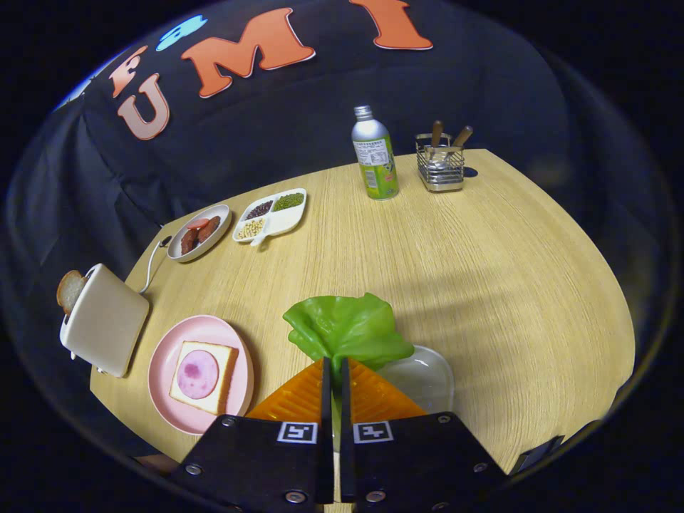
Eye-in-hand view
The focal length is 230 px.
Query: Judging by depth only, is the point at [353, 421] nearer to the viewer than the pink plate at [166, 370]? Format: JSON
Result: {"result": true}
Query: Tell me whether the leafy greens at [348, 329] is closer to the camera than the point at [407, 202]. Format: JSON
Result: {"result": true}
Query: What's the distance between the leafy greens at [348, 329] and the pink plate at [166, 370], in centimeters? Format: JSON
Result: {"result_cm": 30.7}
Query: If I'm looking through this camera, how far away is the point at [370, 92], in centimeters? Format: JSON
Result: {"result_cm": 46.9}
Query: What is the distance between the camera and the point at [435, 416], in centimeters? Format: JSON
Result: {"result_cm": 6.2}
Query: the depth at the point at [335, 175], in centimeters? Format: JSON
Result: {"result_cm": 53.5}
